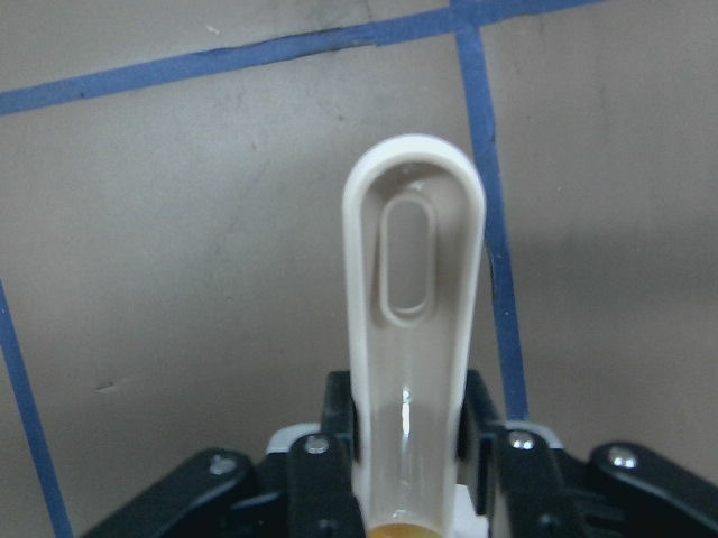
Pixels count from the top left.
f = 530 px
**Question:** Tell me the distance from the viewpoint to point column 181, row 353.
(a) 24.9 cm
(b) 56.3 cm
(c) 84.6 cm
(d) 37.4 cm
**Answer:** a

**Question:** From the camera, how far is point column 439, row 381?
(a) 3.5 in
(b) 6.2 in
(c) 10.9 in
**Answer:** b

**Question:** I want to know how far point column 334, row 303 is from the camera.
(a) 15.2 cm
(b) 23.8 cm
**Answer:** b

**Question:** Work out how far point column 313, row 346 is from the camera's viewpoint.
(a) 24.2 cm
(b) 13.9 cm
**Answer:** a

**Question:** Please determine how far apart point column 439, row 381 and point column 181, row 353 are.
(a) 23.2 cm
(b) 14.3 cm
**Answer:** b

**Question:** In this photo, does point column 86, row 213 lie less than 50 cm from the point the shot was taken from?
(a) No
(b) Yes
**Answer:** b

